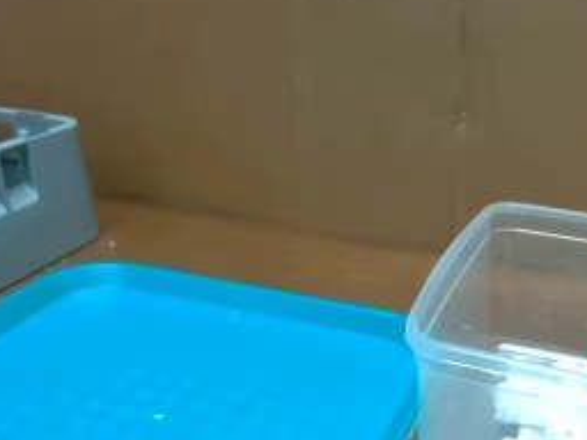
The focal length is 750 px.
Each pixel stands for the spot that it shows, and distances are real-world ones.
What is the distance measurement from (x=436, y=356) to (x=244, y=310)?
25.7 cm

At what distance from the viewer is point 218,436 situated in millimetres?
410

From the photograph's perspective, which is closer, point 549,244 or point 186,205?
point 549,244

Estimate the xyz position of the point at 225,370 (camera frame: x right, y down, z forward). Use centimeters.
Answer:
(-4.0, 9.4, 47.1)

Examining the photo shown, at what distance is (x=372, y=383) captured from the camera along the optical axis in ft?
1.477

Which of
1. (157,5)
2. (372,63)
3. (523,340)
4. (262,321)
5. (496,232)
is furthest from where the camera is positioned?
(157,5)

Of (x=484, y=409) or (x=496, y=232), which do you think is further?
(x=496, y=232)

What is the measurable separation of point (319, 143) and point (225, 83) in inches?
3.94

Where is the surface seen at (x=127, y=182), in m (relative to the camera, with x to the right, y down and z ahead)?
(-0.160, -0.036, 0.784)

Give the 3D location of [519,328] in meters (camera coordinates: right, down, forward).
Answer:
(0.146, 0.070, 0.463)

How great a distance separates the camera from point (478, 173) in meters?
0.606

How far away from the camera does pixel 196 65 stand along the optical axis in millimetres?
695

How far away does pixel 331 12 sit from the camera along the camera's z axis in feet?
2.024

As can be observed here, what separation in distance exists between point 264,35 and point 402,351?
30.9cm

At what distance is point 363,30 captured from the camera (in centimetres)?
61.0

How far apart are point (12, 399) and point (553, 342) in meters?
0.325

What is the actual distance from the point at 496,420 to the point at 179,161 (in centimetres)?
49.8

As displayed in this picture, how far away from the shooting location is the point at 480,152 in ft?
1.962

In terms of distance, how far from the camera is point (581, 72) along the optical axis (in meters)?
0.539

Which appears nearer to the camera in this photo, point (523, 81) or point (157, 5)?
point (523, 81)

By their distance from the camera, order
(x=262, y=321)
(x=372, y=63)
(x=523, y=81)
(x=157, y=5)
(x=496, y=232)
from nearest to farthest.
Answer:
1. (x=496, y=232)
2. (x=262, y=321)
3. (x=523, y=81)
4. (x=372, y=63)
5. (x=157, y=5)

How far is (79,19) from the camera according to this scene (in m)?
0.740

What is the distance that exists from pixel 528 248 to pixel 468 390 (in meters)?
0.163
